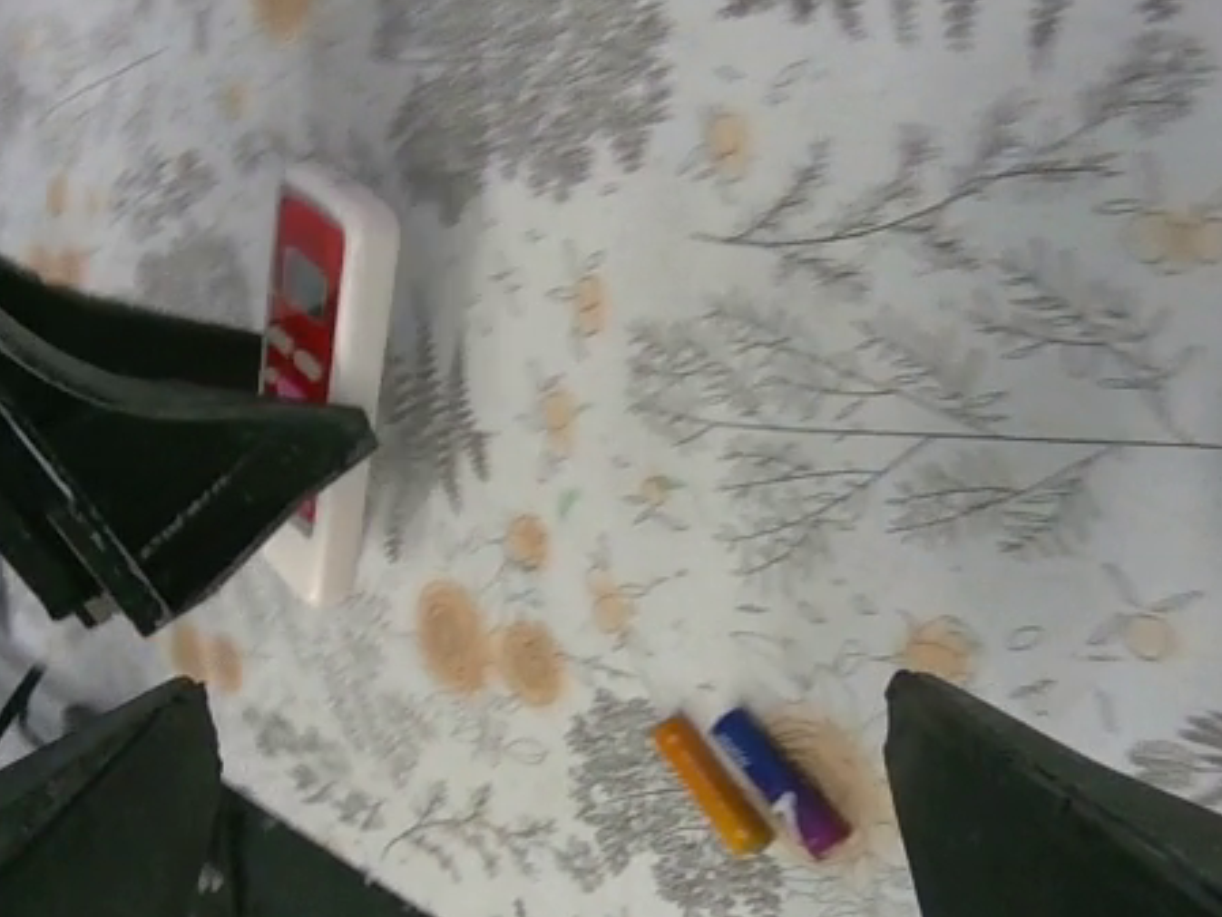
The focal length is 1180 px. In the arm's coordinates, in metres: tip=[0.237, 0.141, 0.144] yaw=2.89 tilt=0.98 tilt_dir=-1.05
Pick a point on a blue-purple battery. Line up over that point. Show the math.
Blue-purple battery: pixel (798, 806)
Where the gripper would land: (1048, 520)
Offset right in the picture ≈ -0.054 m
Offset up in the picture ≈ -0.081 m
Picture right, in the arm's axes = (cos(yaw), sin(yaw)) = (cos(2.89), sin(2.89)) = (-0.969, 0.249)
Picture up, in the arm's axes = (-sin(yaw), cos(yaw)) = (-0.249, -0.969)
Move = offset right × picture right + offset up × picture up = -0.054 × (-0.969, 0.249) + (-0.081) × (-0.249, -0.969) = (0.072, 0.065) m
Goal = tip + move = (0.237, 0.141) + (0.072, 0.065) = (0.309, 0.206) m
Distance to move = √(0.072² + 0.065²) = 0.097 m
Lined up already (within 0.02 m)? 0.097 ≥ 0.02, so no
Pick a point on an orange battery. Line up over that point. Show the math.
Orange battery: pixel (728, 806)
Where the gripper would land: (1048, 520)
Offset right in the picture ≈ -0.076 m
Offset up in the picture ≈ -0.089 m
Picture right, in the arm's axes = (cos(yaw), sin(yaw)) = (cos(2.89), sin(2.89)) = (-0.969, 0.249)
Picture up, in the arm's axes = (-sin(yaw), cos(yaw)) = (-0.249, -0.969)
Move = offset right × picture right + offset up × picture up = -0.076 × (-0.969, 0.249) + (-0.089) × (-0.249, -0.969) = (0.096, 0.067) m
Goal = tip + move = (0.237, 0.141) + (0.096, 0.067) = (0.333, 0.208) m
Distance to move = √(0.096² + 0.067²) = 0.117 m
Lined up already (within 0.02 m)? 0.117 ≥ 0.02, so no
